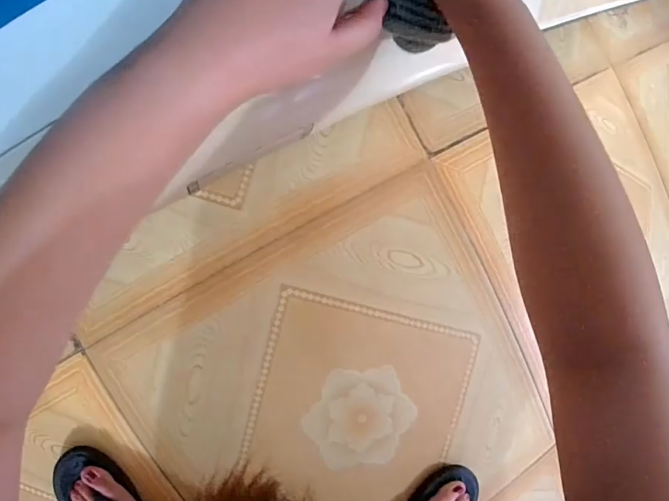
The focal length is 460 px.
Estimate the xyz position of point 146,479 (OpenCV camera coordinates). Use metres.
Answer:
(-0.222, 0.269, 0.452)

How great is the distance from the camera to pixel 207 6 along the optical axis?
0.18 metres

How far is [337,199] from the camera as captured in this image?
1.769ft

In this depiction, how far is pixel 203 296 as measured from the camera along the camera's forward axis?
48.9 centimetres

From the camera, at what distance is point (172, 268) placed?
0.48 meters

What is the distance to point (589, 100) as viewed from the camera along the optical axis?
669 millimetres

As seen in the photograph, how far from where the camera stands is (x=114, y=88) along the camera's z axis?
0.571 feet

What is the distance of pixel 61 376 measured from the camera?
17.48 inches

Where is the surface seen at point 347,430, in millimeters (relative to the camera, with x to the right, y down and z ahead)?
(16, 224, 533)

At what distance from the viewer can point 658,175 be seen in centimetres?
70.3

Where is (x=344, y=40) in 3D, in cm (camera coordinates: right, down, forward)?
(0.5, -10.7, 21.5)

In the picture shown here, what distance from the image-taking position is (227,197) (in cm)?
50.3
